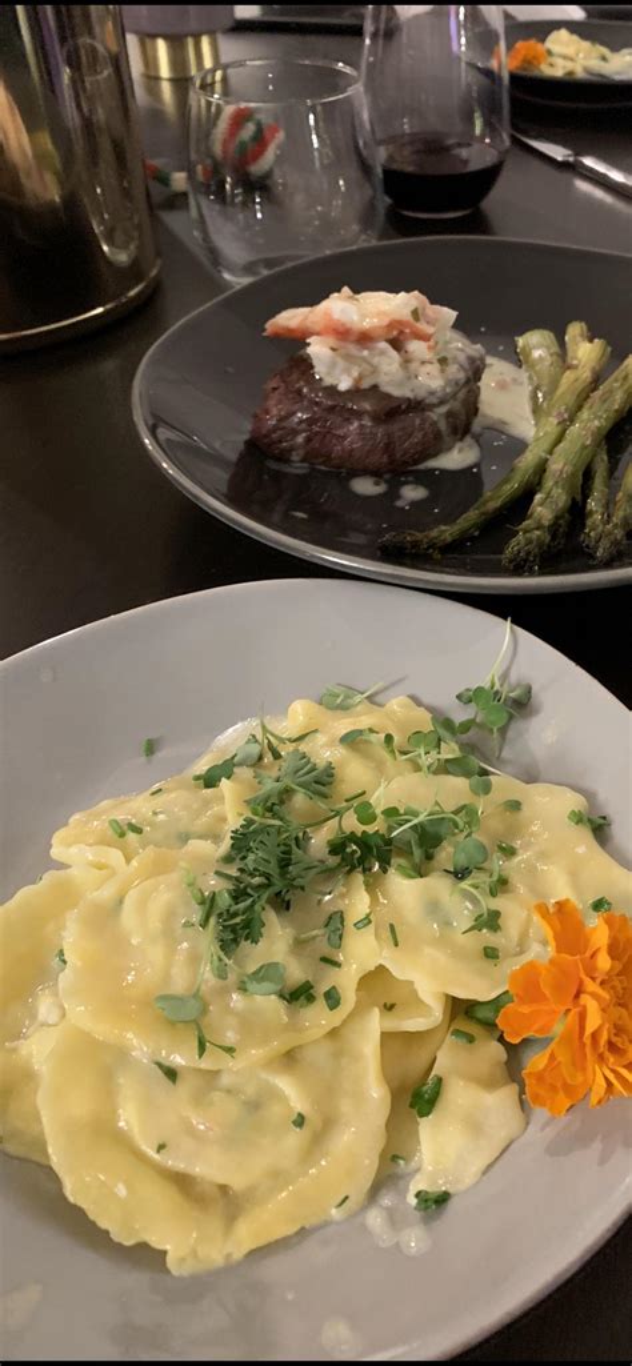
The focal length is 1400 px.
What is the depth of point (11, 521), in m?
0.577
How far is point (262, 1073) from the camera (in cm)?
38.8
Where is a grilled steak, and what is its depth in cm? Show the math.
Location: (366, 420)
Edge pixels: (254, 428), (475, 412)
Size in pixels = √((475 - 254)² + (428 - 412)²) = 222 px
True size ≈ 9.0 cm
Depth = focal length · true size / size in pixels = 1400 · 9.0 / 222 = 56.8 cm
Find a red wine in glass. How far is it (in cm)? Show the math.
Location: (438, 173)
Edge pixels: (382, 172), (498, 175)
Size in pixels = √((498 - 382)² + (175 - 172)²) = 116 px
True size ≈ 6.3 cm
Depth = focal length · true size / size in pixels = 1400 · 6.3 / 116 = 76.0 cm
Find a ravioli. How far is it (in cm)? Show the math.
Location: (216, 1142)
Edge pixels: (50, 1150), (383, 1132)
Size in pixels = √((383 - 50)² + (1150 - 1132)²) = 333 px
True size ≈ 9.0 cm
Depth = focal length · true size / size in pixels = 1400 · 9.0 / 333 = 37.8 cm
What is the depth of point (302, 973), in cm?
39.7
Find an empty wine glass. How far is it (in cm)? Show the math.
Location: (279, 164)
Edge pixels: (276, 265), (284, 60)
Size in pixels = √((284 - 276)² + (265 - 60)²) = 205 px
True size ≈ 10.3 cm
Depth = focal length · true size / size in pixels = 1400 · 10.3 / 205 = 70.3 cm
